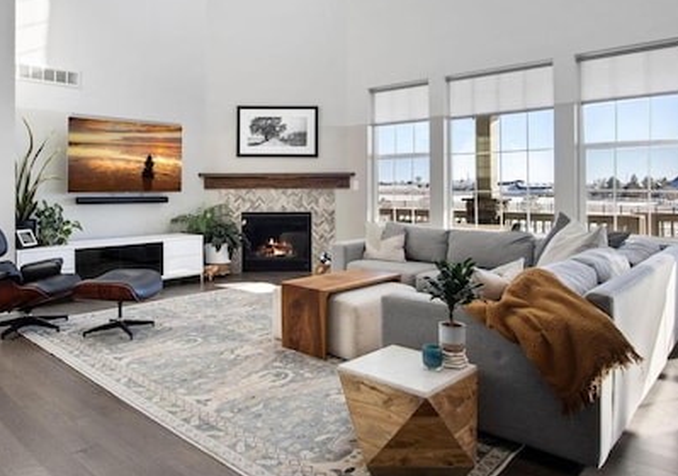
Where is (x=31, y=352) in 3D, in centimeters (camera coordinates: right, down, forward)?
(-219, 82, 356)

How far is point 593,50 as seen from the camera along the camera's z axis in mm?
5452

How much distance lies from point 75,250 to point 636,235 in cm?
554

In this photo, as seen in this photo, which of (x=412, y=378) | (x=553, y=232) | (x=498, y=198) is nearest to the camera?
(x=412, y=378)

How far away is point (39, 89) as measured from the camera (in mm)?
5483

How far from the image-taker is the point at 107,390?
2.95 meters

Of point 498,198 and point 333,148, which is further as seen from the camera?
point 333,148

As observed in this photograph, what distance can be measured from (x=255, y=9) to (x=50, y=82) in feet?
10.1

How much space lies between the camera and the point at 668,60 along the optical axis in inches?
202

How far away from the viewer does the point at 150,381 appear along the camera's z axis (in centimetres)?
309

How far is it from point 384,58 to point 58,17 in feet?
13.3

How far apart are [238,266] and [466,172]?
323 cm

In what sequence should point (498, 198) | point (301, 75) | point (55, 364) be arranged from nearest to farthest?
point (55, 364) → point (498, 198) → point (301, 75)

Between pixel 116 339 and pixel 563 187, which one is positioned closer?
pixel 116 339

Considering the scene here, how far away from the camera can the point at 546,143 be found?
5.90 meters

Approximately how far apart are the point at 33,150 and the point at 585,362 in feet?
18.5

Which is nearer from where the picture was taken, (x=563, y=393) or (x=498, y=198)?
(x=563, y=393)

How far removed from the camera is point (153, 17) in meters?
6.60

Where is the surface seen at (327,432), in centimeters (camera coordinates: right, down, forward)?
(-7, 92, 252)

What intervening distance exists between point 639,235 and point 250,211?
4.56 metres

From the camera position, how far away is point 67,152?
18.7 ft

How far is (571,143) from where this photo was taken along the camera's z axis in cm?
569

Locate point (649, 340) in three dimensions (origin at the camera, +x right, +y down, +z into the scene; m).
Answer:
(1.67, 0.55, 3.09)
